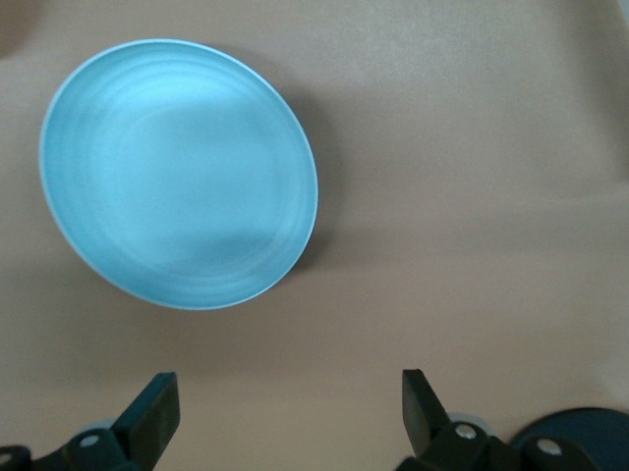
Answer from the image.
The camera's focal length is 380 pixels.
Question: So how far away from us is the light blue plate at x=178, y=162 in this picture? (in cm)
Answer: Roughly 28.6 cm from the viewpoint.

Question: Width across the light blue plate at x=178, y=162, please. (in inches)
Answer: Roughly 7.8 in.

